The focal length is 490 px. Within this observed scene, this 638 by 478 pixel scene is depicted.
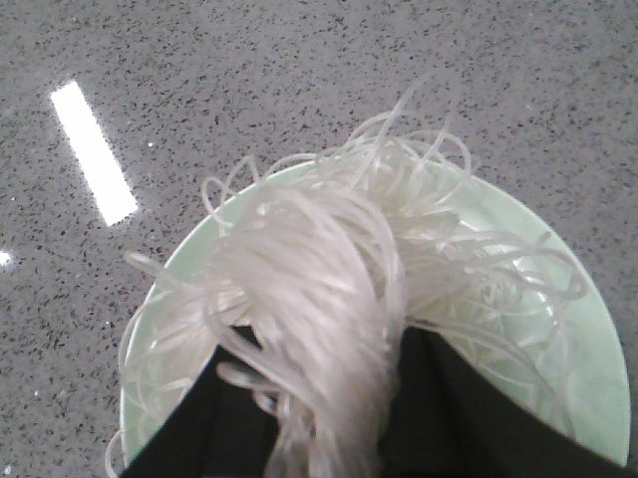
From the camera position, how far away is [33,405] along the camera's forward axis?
0.696 feet

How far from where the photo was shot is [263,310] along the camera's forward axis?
4.20 inches

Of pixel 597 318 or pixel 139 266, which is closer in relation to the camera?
pixel 597 318

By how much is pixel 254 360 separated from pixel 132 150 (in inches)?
8.09

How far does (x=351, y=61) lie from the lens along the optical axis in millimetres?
274

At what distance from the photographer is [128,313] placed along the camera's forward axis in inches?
8.87

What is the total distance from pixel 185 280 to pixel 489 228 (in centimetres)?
13.0

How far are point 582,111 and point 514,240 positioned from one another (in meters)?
0.09

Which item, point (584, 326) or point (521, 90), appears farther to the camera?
point (521, 90)

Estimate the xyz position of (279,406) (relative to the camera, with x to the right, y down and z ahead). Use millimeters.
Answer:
(-7, 33, 89)

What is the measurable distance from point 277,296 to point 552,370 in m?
0.12

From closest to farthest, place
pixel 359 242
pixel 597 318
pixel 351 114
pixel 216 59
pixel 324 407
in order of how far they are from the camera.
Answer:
pixel 324 407 → pixel 359 242 → pixel 597 318 → pixel 351 114 → pixel 216 59

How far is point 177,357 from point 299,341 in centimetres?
5.2

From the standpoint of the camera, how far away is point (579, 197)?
8.60 inches

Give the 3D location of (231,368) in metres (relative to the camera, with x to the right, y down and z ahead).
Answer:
(-0.016, 0.027, 0.094)

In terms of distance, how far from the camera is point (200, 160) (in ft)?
0.85

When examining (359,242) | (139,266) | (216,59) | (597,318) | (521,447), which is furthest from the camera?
(216,59)

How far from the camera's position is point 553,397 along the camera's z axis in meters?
0.17

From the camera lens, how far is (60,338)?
0.22 meters

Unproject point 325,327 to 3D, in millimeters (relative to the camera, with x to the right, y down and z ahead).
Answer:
(2, 20, 100)

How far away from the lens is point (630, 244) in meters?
0.21

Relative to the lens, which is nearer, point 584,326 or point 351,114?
point 584,326

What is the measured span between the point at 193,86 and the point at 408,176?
0.591 ft
